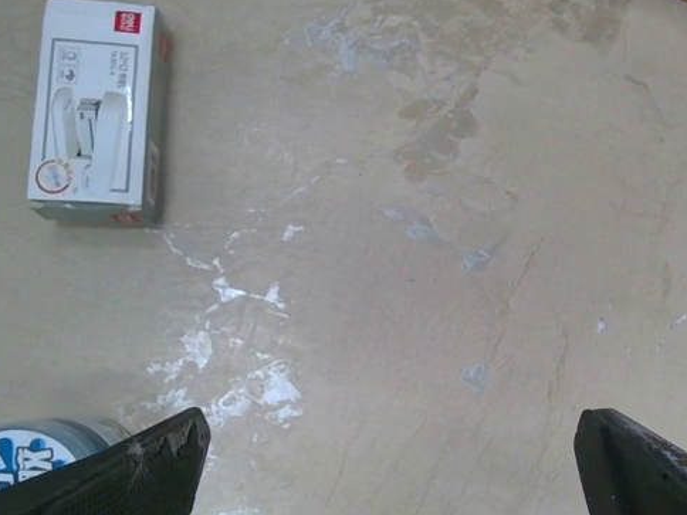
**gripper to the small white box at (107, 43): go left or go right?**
Left

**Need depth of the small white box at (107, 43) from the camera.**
Approximately 308 millimeters

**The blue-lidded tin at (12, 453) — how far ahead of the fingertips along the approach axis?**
Approximately 46 millimeters

